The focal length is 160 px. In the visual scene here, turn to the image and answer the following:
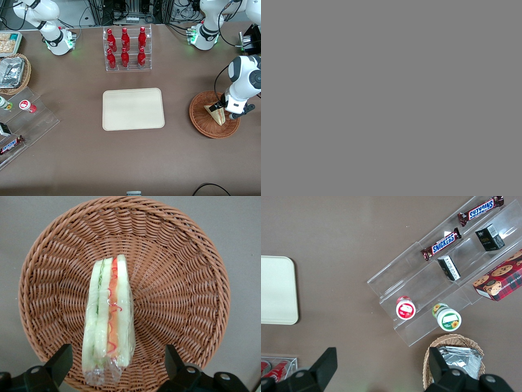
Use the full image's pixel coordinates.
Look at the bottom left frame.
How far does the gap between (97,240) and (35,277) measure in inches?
4.12

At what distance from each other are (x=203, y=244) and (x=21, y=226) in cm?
27.8

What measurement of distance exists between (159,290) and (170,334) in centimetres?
7.8

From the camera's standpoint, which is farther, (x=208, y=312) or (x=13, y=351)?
(x=13, y=351)

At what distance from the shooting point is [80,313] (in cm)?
26.6

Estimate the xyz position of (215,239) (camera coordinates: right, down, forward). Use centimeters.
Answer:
(13.5, -9.2, 25.2)

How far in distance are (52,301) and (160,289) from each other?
0.175 meters

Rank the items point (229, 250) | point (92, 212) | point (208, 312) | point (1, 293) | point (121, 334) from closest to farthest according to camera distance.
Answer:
1. point (121, 334)
2. point (92, 212)
3. point (208, 312)
4. point (229, 250)
5. point (1, 293)

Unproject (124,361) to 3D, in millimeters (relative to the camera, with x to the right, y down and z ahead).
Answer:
(-7, 65, 157)

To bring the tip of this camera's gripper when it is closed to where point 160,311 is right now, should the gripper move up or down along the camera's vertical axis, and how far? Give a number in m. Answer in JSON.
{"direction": "up", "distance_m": 0.028}

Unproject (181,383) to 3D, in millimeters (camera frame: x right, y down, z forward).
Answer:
(28, 49, 88)

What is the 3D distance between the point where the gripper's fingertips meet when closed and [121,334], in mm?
12

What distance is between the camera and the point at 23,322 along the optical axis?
229 millimetres

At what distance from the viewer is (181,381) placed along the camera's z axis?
92 millimetres

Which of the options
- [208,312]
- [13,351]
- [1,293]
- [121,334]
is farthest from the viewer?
[13,351]

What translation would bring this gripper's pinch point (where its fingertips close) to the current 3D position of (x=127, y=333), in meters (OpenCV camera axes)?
(0.007, -0.013, 0.006)

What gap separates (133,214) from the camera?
20.5 centimetres

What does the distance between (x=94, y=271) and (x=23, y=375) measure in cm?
14.5

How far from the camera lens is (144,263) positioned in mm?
248

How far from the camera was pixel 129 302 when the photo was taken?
188mm

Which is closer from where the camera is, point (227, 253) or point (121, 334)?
point (121, 334)

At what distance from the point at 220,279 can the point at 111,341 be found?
161mm

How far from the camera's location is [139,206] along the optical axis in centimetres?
19.2

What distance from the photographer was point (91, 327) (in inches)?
6.66

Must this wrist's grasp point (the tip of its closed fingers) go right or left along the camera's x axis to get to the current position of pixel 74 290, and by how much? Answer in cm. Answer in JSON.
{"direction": "left", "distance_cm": 8.0}

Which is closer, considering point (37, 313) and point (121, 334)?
point (121, 334)

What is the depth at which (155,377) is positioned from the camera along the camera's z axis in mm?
255
